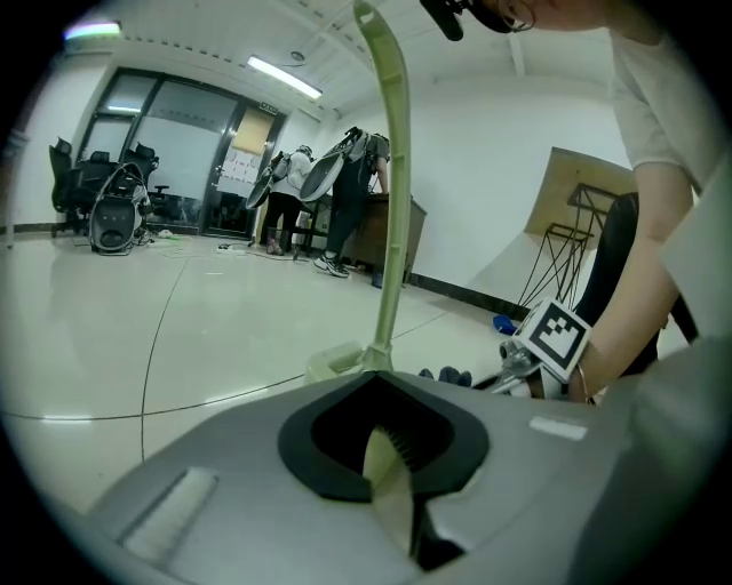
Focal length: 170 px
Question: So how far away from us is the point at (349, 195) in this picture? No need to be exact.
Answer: roughly 122 centimeters

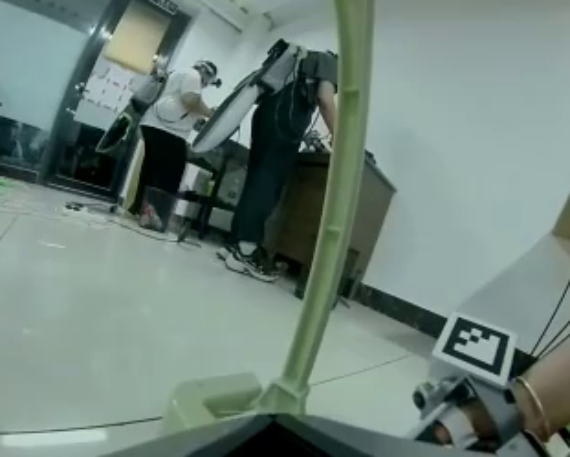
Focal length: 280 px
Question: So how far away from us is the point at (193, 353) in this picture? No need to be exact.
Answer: roughly 36 centimeters

